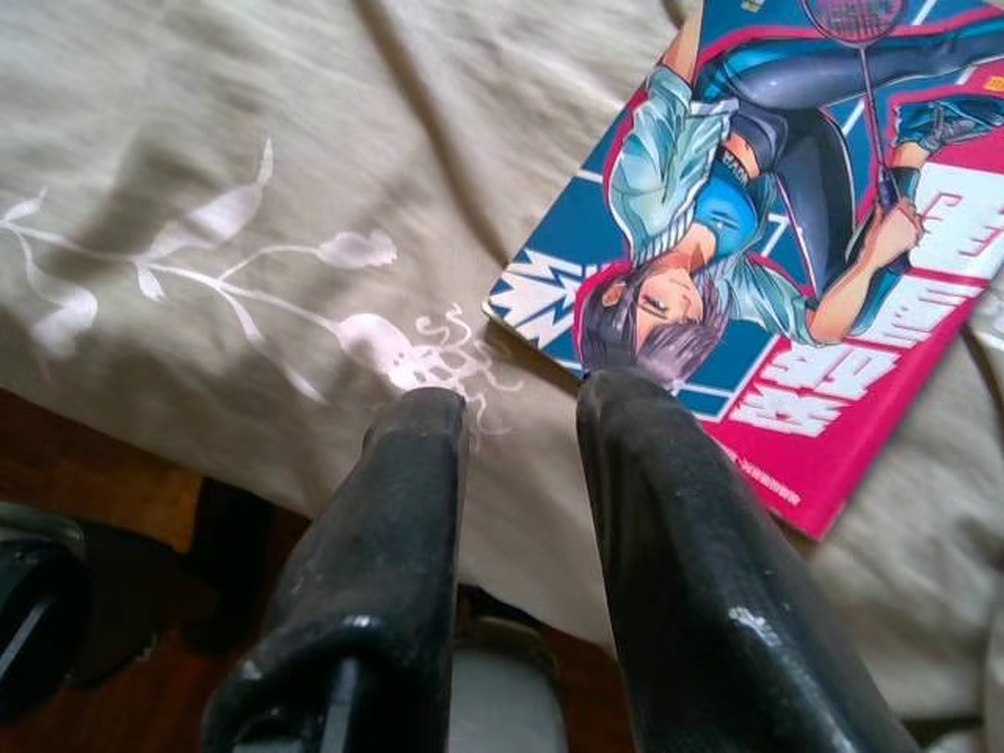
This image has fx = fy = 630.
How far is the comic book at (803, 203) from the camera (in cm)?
23.9
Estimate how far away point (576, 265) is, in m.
0.24
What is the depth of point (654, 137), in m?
0.25
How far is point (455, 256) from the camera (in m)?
0.26
